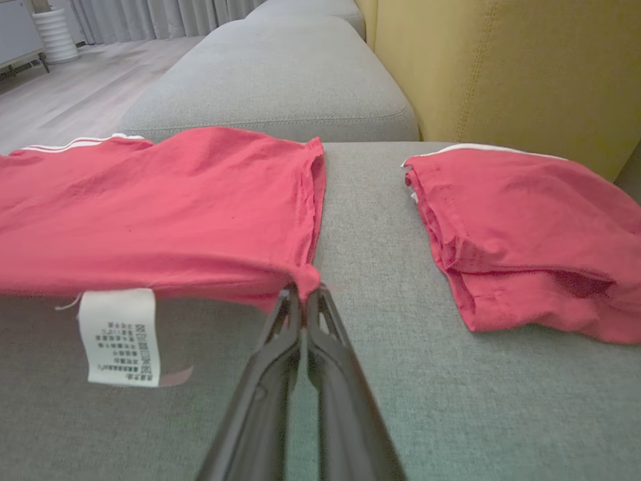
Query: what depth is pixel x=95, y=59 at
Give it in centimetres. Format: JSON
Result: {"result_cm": 265.3}
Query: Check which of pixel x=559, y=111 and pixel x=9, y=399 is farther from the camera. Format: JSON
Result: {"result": "pixel x=559, y=111"}
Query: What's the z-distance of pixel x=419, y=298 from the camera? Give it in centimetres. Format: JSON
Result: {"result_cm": 20.4}
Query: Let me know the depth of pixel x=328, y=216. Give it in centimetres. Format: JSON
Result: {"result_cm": 26.3}
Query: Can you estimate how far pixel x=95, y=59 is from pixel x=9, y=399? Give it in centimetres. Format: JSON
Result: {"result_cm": 339.9}
